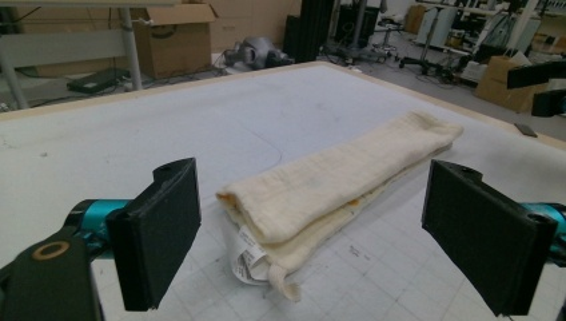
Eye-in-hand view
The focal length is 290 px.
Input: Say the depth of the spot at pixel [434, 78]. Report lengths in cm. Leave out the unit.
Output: 302.7
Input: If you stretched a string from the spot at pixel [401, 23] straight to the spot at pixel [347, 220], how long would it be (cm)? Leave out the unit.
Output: 435.1
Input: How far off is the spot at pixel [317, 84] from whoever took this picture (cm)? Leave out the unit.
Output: 50.8
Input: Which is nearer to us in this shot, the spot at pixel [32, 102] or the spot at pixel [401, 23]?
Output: spot at pixel [32, 102]
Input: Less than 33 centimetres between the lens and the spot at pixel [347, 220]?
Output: yes
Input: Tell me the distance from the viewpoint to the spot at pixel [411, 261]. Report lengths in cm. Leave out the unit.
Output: 20.4
